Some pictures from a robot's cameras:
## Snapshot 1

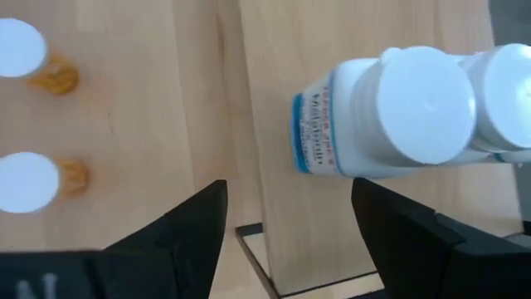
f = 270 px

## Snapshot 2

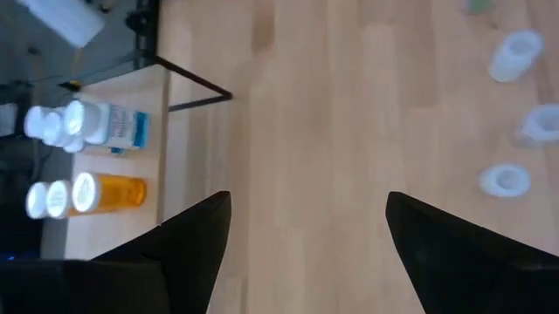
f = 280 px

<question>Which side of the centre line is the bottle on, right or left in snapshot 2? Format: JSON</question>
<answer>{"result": "left"}</answer>
